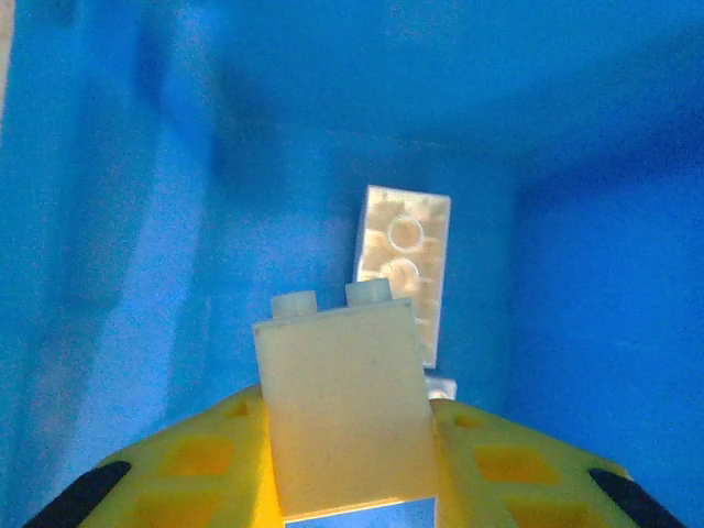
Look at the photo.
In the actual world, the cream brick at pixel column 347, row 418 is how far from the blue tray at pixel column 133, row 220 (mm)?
I'd say 67 millimetres.
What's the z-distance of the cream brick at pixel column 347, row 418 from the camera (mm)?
81 millimetres, roughly.
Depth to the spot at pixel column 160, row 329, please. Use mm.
About 122 millimetres.
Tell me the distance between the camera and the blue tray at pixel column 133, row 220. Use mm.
The camera is 101 millimetres from the blue tray at pixel column 133, row 220.
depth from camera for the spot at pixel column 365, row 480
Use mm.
80 millimetres.
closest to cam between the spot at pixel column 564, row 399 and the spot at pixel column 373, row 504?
It's the spot at pixel column 373, row 504.
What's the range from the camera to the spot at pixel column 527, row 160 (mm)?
Around 177 millimetres.
